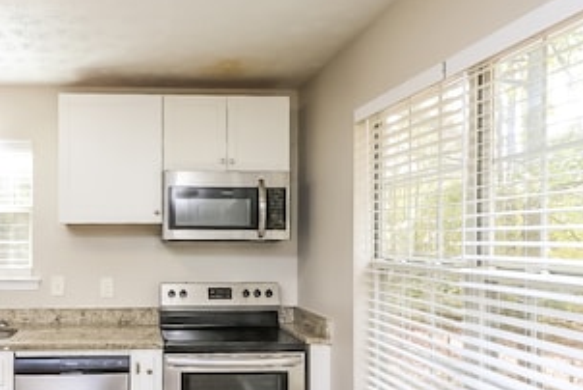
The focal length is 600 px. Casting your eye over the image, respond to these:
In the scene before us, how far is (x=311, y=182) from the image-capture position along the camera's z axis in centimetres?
376

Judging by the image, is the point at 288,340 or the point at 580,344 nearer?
the point at 580,344

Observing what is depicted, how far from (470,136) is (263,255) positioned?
197 cm

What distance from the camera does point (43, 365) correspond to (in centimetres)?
288

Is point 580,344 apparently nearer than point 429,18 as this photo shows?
Yes

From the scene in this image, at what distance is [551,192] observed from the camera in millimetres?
1724

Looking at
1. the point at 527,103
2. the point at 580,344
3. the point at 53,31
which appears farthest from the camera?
the point at 53,31

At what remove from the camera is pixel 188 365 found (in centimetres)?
301

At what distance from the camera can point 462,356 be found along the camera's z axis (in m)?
2.09

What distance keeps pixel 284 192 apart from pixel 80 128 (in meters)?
1.25

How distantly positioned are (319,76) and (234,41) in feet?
2.44

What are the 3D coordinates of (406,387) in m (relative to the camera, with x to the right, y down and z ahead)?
(0.46, 0.79, 2.47)

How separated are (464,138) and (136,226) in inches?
86.4

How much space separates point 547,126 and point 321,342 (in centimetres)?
180

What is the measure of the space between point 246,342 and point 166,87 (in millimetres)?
1665

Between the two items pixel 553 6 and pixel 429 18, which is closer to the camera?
pixel 553 6

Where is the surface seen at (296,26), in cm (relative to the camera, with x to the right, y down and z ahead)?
(0, -76, 291)

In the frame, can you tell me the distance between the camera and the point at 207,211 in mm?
3464

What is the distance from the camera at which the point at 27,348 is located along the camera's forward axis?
9.39ft

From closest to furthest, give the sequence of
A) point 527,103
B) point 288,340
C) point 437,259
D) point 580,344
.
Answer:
point 580,344 → point 527,103 → point 437,259 → point 288,340

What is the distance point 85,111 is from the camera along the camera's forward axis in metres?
3.40

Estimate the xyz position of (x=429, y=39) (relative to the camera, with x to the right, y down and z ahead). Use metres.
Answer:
(0.48, -0.55, 2.41)

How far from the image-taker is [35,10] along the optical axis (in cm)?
251
